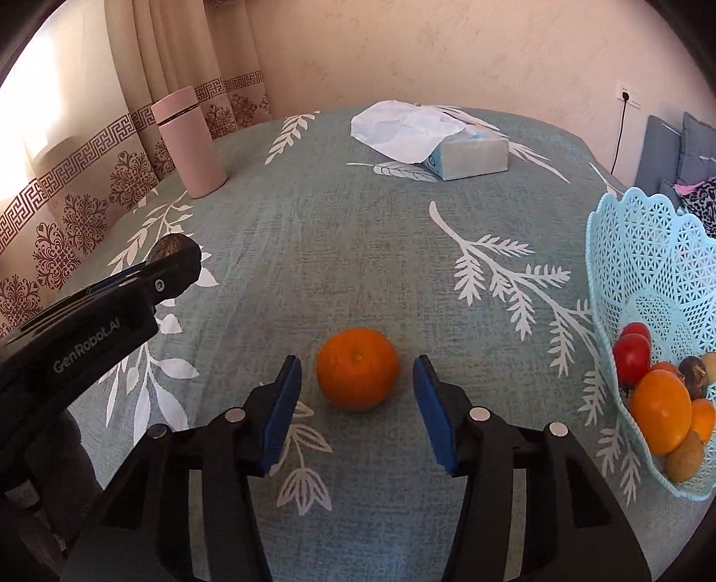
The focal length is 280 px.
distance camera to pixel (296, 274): 197 mm.
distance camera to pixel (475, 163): 241 mm.
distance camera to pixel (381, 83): 769 mm.
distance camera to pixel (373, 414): 127 mm.
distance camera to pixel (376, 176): 268 mm.
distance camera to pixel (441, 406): 81 mm.
